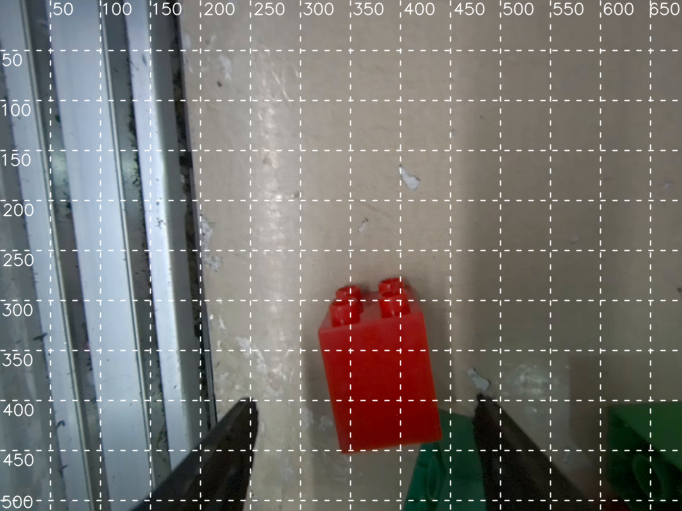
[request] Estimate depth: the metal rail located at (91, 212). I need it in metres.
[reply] 0.132m
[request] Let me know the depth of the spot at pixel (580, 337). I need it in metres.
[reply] 0.117m
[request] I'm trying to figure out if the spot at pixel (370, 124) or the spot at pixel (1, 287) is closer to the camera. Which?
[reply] the spot at pixel (370, 124)
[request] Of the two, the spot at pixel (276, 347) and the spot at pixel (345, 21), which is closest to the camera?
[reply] the spot at pixel (345, 21)
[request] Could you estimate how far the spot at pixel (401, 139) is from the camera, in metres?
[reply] 0.114m
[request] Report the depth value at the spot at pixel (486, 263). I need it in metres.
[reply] 0.117m
